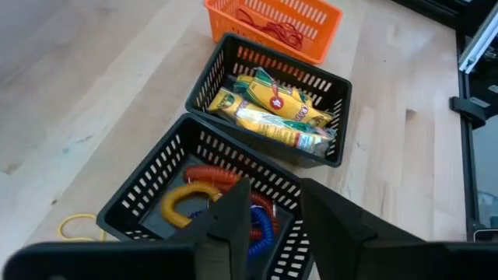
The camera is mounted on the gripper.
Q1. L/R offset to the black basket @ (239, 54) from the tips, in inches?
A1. 1.0 left

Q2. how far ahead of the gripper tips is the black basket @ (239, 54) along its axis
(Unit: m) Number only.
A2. 0.212

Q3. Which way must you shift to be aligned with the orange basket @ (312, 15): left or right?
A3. right

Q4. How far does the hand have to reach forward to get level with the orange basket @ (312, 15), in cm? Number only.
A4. 29.2

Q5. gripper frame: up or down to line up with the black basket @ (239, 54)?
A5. up

